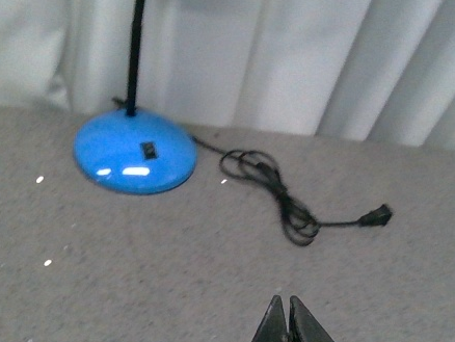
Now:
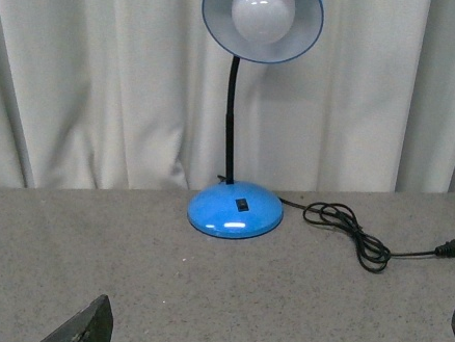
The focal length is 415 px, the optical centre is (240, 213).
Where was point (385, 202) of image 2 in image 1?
[307, 149]
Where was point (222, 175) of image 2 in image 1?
[120, 99]
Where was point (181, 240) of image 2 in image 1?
[67, 194]
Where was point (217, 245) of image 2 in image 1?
[117, 204]
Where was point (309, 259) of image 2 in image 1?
[229, 226]
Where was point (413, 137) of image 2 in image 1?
[346, 77]
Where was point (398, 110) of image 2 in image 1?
[339, 46]
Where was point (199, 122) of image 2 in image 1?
[90, 23]
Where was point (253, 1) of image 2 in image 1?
out of view
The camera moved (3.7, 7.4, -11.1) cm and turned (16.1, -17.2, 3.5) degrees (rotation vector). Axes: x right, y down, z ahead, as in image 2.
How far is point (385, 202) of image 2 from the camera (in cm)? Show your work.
In image 1: (307, 149)
Lens distortion: small
Corrected for the turn = (307, 149) rotated by (-16.1, 17.2, -3.5) degrees = (445, 258)
Parallax in x = 445 - 385 = 60 px
Pixels from centre = 445 - 240 = 205 px
Depth = (focal length * move right - pixels from centre * move ahead) / parallax = (415 * 3.7 - 205 * (-11.1)) / 60 = (1535.5 - (-2275.5)) / 60 = 3811 / 60 = 63.5 cm
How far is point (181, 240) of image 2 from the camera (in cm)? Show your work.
In image 1: (67, 194)
Lens distortion: small
Corrected for the turn = (67, 194) rotated by (-16.1, 17.2, -3.5) degrees = (201, 317)
Parallax in y = 317 - 240 = 77 px
Pixels from centre = 317 - 213 = 104 px
Depth = (focal length * move down - pixels from centre * move ahead) / parallax = (415 * 7.4 - 104 * (-11.1)) / 77 = (3071 - (-1154.4)) / 77 = 4225.4 / 77 = 54.9 cm
